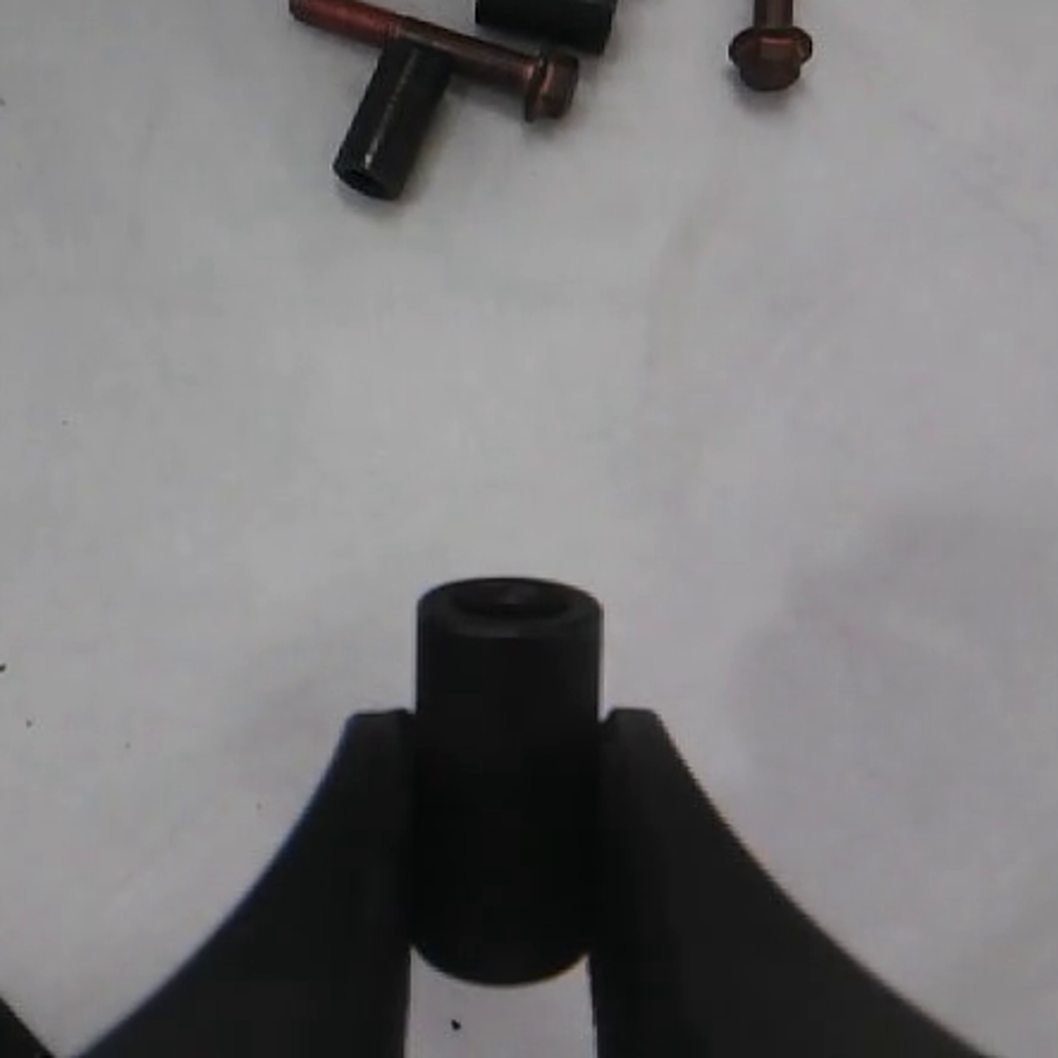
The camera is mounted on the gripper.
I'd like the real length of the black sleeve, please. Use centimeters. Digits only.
4
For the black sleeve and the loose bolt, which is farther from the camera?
loose bolt
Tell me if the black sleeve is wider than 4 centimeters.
no
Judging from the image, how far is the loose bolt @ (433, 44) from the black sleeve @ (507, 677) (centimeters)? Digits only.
22
